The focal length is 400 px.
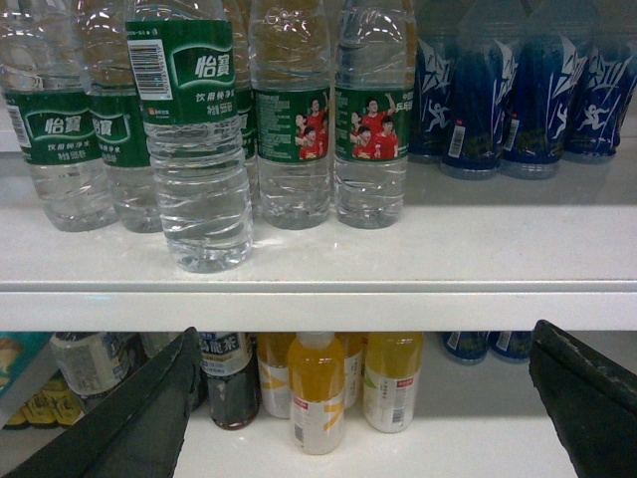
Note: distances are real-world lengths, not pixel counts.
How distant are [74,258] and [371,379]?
33.7cm

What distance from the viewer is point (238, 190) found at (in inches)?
10.84

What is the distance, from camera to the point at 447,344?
2.046 ft

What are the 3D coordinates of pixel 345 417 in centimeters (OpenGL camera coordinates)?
(2.5, -22.5, -52.8)

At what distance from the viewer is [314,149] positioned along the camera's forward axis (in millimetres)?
318

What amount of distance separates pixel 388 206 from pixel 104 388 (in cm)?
37.0

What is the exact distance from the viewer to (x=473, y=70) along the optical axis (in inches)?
16.35

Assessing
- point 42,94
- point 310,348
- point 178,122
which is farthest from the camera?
point 310,348

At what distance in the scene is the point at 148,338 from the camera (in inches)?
18.38

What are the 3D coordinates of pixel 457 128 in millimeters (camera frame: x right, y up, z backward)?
(149, 137, -451)

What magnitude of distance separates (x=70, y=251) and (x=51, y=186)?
0.06 metres

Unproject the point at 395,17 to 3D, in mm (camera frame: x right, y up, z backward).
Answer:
(50, 168, -285)

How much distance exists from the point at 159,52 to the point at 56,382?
0.50 m

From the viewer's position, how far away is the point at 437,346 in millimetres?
654

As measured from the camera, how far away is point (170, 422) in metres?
0.08

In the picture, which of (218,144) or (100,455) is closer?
(100,455)

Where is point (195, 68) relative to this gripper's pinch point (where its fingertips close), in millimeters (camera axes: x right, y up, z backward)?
(-82, 124, -119)

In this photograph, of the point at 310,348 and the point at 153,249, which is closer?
the point at 153,249

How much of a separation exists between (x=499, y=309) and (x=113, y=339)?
0.40m

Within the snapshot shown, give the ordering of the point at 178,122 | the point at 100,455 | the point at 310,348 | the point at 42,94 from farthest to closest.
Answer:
1. the point at 310,348
2. the point at 42,94
3. the point at 178,122
4. the point at 100,455

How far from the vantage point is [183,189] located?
10.11 inches

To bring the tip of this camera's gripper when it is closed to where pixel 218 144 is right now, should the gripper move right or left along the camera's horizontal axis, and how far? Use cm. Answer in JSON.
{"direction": "left", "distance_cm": 7.7}

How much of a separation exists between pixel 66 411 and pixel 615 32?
812 mm

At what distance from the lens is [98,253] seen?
0.32 metres

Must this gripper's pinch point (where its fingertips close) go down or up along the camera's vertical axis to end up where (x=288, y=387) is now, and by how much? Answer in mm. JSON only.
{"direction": "down", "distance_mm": 149}

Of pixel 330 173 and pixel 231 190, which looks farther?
pixel 330 173

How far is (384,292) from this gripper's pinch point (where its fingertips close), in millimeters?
187
